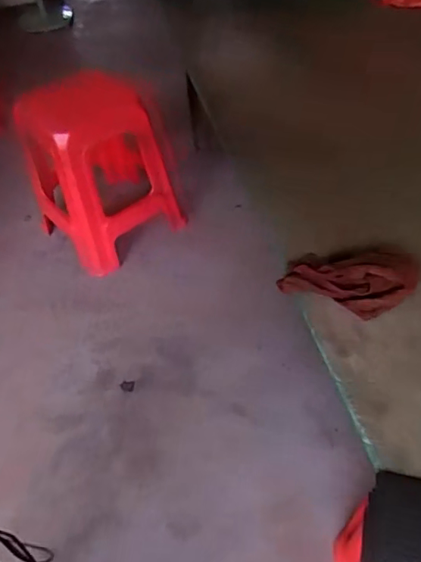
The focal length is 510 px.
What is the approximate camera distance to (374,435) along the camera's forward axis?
0.578 metres

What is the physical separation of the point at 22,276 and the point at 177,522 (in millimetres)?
909

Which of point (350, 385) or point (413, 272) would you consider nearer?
point (350, 385)

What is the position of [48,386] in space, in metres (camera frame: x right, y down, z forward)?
(-0.415, 0.272, 1.317)

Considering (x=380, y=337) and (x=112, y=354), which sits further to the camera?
(x=112, y=354)

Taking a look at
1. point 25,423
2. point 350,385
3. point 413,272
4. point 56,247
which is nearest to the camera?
point 350,385

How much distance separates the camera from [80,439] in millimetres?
1212

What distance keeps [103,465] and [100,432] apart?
8.4 cm

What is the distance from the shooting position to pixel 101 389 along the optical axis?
1.300 m

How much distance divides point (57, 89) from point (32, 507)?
101.2 cm

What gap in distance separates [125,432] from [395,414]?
0.780 m

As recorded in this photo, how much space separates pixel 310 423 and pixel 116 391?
0.487 metres

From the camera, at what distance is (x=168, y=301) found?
1475mm

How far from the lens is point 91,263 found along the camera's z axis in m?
1.509

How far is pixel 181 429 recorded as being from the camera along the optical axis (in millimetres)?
1212

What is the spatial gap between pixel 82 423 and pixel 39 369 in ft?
0.715

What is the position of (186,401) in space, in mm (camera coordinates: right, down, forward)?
(-59, 301, 1266)

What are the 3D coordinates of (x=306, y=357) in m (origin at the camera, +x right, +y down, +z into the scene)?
(0.247, 0.199, 1.310)

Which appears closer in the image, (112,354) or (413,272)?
(413,272)

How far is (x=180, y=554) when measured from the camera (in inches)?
40.32

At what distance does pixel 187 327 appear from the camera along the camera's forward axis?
4.629 feet

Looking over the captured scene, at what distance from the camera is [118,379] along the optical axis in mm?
1315

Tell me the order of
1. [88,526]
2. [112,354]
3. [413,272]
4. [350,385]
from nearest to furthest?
[350,385], [413,272], [88,526], [112,354]
